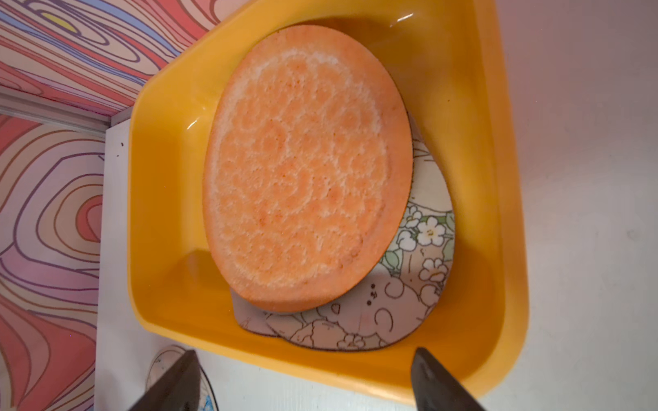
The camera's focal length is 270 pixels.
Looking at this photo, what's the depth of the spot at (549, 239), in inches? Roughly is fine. 7 inches.
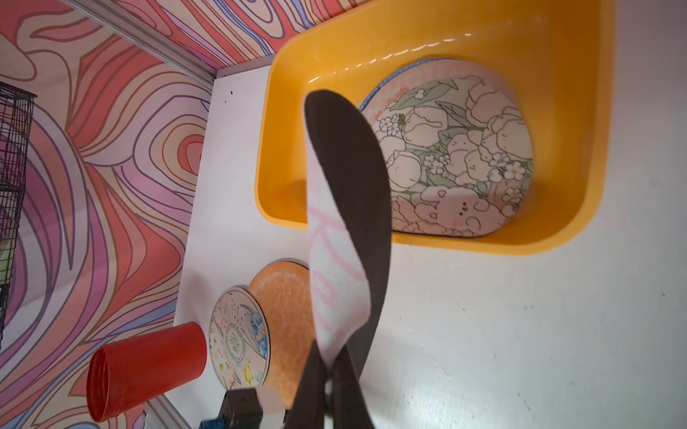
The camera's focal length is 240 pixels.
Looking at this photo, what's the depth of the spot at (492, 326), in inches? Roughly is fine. 10 inches.
